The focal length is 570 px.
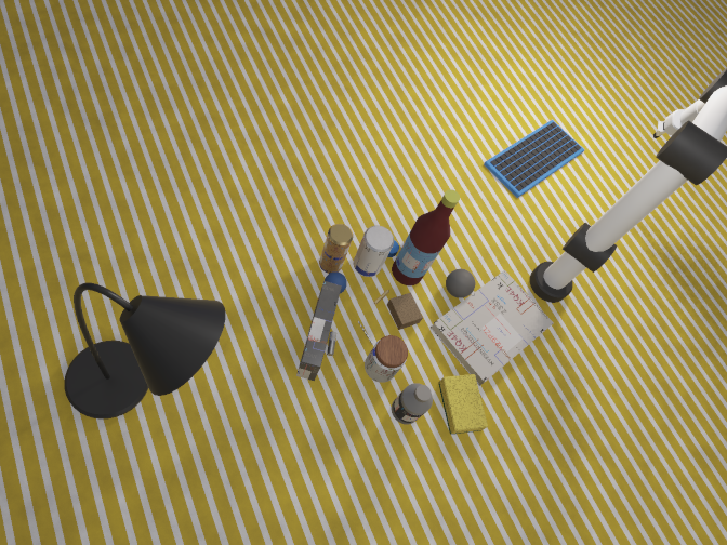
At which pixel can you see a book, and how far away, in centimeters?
(491, 327), 127.0 centimeters

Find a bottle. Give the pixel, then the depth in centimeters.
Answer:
(411, 403), 107.2 centimeters

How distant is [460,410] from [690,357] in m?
0.64

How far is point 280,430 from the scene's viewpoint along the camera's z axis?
109.3 cm

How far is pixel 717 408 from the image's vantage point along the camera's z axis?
4.360 ft

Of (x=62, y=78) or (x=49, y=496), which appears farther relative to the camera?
(x=62, y=78)

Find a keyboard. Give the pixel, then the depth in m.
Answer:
(533,158), 1.561 m

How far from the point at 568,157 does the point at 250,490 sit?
1.20 m

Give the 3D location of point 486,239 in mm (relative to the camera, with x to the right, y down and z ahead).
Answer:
(305, -82, 1417)

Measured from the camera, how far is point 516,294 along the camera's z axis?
1.32 meters

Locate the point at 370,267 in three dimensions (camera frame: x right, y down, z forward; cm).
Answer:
(1.6, -1.1, 125.1)

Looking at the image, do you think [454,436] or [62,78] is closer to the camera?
[454,436]

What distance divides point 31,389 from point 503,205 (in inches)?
44.76

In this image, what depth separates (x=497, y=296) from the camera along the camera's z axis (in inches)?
51.62

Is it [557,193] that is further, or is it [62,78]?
[557,193]

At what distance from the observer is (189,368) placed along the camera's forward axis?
0.69 m

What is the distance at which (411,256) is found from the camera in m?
1.21

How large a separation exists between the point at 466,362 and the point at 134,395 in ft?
2.20

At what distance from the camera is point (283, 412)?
1.11 metres

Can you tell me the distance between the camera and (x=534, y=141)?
62.91 inches
